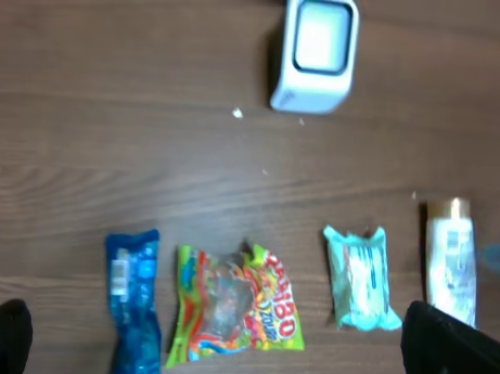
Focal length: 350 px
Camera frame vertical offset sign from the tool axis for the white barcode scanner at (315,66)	up
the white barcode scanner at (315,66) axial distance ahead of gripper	36.9cm
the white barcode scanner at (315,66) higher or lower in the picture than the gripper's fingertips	higher
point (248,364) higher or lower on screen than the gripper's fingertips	lower
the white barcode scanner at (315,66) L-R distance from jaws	12.1cm to the right
